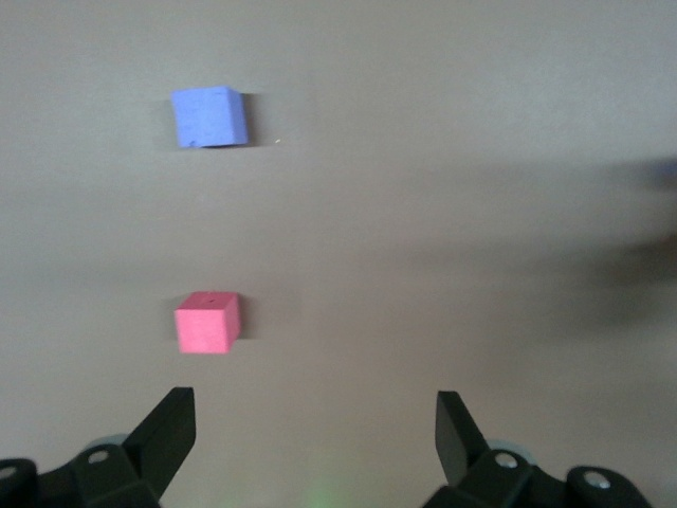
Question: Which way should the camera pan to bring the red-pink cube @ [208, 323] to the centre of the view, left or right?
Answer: left

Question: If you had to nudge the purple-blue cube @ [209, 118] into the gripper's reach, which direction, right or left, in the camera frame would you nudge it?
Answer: right

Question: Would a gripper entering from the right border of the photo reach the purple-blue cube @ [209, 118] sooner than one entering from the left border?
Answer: no

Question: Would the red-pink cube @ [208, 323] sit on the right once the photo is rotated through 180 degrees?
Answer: yes

